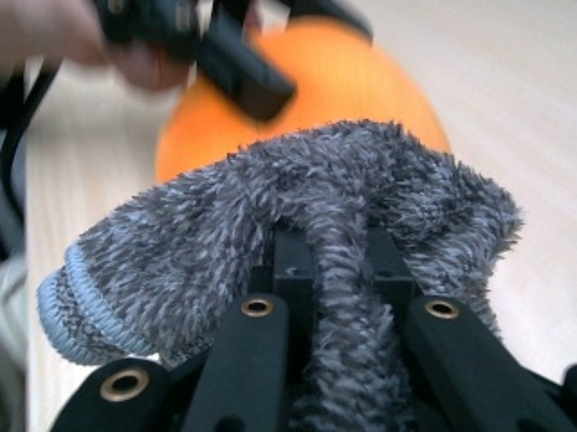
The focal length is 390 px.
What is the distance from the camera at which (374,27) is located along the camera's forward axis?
42.1 cm

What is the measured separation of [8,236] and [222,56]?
0.46m

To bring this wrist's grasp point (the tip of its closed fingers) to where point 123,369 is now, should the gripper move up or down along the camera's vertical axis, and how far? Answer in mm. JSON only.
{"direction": "down", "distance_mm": 17}

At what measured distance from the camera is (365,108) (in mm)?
137

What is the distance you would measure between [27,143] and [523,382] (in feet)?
1.16

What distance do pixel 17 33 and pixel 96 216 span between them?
138 millimetres

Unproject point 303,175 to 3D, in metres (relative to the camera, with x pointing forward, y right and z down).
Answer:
(0.088, 0.003, -0.009)

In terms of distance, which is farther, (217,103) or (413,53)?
(413,53)

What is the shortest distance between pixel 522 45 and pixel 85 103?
411 millimetres

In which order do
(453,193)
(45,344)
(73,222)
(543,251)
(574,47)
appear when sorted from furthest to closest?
(574,47)
(73,222)
(543,251)
(45,344)
(453,193)

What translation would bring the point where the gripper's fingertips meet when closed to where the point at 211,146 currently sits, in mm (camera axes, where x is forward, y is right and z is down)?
(33, -37, -32)

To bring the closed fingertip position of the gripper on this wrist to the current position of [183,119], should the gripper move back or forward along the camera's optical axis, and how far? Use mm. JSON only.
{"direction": "forward", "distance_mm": 42}

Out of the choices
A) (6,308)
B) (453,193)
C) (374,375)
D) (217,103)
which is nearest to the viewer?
(374,375)

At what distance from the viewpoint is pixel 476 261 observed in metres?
0.09

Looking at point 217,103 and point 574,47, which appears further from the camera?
point 574,47

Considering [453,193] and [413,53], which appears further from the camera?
[413,53]

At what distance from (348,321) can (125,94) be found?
342mm

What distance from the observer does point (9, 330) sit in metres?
0.28

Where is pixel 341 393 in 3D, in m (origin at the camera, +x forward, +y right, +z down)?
(0.063, 0.009, 0.028)

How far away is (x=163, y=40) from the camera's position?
0.14 metres

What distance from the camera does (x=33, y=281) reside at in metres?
0.21

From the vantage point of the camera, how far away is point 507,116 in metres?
0.30

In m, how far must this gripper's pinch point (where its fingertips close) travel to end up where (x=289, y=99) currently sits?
0.05

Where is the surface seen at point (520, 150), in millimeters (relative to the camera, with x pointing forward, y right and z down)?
(270, 160, -46)

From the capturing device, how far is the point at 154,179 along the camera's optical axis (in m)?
0.27

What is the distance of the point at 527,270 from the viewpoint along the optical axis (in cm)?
20.3
